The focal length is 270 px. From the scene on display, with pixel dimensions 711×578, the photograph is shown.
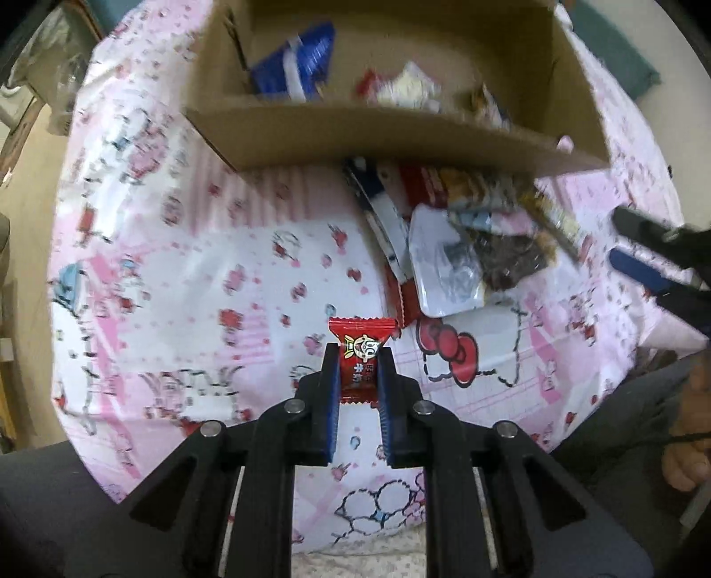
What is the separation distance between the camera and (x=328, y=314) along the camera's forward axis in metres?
0.16

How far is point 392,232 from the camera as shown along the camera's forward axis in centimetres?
16.4

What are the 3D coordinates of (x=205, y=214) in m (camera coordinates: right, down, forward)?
(-0.101, -0.047, 0.157)

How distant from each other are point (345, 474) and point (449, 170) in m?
0.22

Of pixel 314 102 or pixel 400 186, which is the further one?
pixel 400 186

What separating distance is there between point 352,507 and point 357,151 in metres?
0.23

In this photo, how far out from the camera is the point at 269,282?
16.0 centimetres

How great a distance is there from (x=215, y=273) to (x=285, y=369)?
73mm

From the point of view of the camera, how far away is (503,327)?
18.2 cm

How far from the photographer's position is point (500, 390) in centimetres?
17.0

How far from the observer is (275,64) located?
0.14 metres

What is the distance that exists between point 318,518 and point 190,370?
0.13m

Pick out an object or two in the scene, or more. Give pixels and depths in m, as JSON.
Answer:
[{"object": "small red candy packet", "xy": [361, 351], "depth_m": 0.110}, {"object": "cardboard box", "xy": [355, 133], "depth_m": 0.126}]

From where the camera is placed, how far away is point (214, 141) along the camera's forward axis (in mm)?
111

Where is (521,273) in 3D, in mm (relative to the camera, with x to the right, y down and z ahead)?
(121, -8, 177)

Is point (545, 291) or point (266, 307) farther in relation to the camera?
point (545, 291)

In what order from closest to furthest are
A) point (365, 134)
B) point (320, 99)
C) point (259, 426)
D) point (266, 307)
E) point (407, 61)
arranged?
point (259, 426) → point (320, 99) → point (365, 134) → point (266, 307) → point (407, 61)

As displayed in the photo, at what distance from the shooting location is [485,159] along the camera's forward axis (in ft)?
0.52
